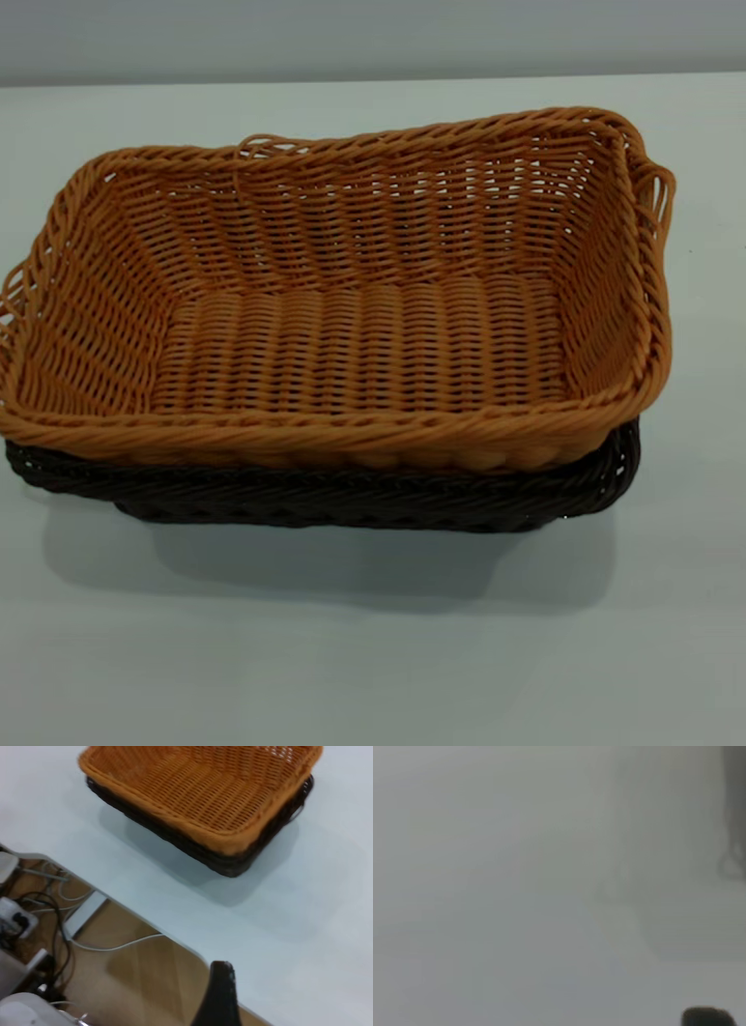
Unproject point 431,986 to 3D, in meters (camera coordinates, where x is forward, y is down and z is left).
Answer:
(0.565, 0.070, 0.090)

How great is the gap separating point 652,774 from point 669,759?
0.061ft

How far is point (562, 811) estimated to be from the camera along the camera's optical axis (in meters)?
0.61

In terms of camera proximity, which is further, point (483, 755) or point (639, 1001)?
point (483, 755)

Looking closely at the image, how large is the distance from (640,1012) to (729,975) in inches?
2.66

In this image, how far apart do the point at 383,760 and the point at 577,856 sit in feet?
0.58

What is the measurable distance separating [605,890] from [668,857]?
5.4 centimetres

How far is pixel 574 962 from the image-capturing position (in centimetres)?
56.6

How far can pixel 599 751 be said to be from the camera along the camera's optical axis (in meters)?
0.64

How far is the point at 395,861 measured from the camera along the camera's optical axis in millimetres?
606

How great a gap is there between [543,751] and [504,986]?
19.4cm

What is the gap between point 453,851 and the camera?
606 millimetres

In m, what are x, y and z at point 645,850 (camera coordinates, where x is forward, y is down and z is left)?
(0.598, -0.027, -0.065)

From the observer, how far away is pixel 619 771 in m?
0.63

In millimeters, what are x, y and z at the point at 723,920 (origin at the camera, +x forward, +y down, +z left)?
(571, 25, -117)

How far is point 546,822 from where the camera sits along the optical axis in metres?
0.61

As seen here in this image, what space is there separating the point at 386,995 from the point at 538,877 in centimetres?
13.6

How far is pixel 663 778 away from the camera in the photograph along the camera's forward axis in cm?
62.1

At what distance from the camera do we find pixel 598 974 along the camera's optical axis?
0.56 metres
